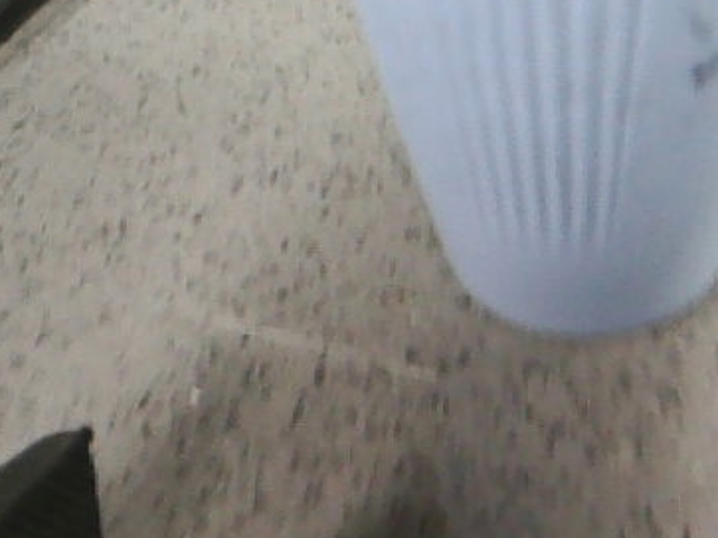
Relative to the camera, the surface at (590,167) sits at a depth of 12.5 cm.
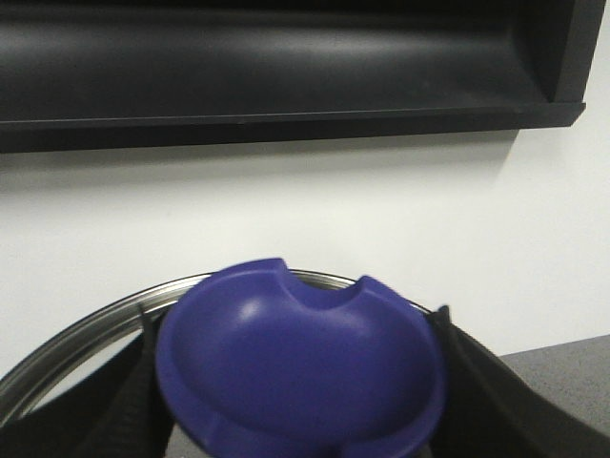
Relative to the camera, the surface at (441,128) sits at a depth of 41.1 cm.
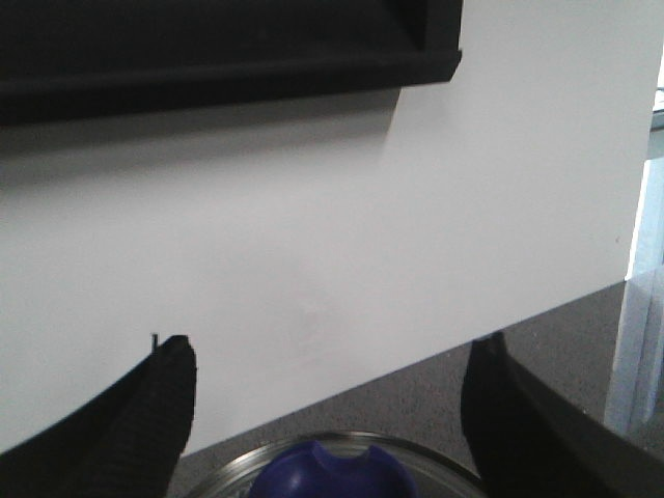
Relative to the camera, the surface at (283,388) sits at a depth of 49.4 cm.
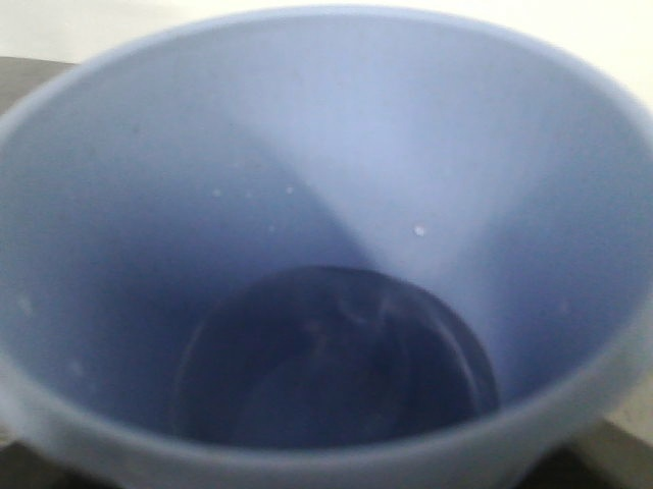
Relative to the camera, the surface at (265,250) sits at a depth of 9.8 cm.
